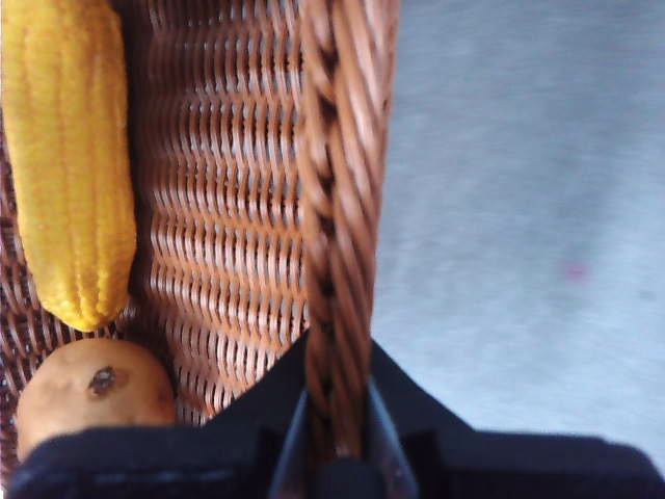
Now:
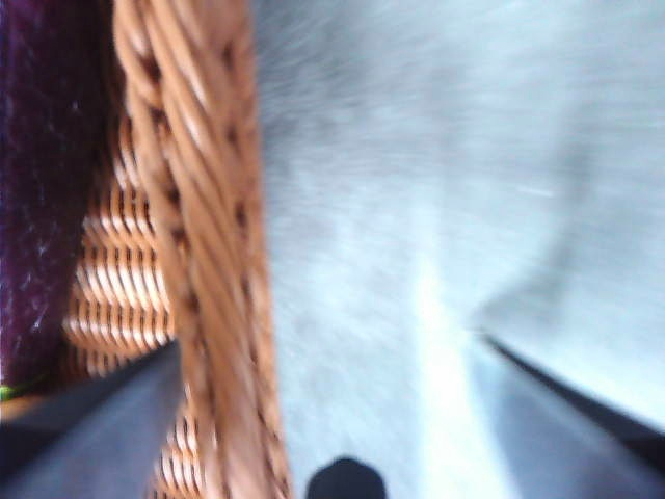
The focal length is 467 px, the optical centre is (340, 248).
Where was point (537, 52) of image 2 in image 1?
out of view
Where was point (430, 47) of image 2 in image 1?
out of view
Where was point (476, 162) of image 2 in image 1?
out of view
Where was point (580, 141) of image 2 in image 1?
out of view
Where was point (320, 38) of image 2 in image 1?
out of view
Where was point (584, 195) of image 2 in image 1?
out of view
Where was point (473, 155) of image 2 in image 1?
out of view
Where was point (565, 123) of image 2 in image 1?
out of view
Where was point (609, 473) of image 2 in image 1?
on the gripper
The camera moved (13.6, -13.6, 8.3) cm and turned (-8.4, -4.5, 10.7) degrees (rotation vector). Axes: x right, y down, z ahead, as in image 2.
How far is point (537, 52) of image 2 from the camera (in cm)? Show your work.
In image 1: out of view, so can't triangulate
Depth ≈ 10.8 cm
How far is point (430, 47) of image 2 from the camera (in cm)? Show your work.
In image 1: out of view, so can't triangulate
Depth ≈ 11.5 cm
